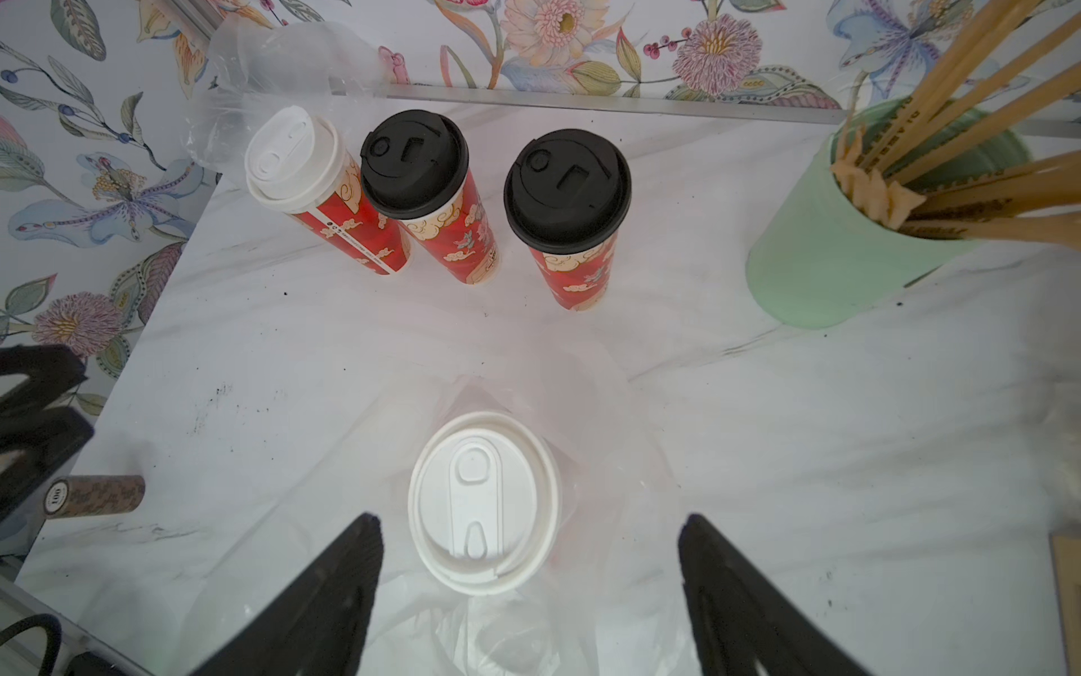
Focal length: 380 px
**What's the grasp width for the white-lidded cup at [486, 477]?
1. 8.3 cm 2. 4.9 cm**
1

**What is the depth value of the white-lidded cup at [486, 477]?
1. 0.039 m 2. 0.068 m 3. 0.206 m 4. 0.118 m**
3

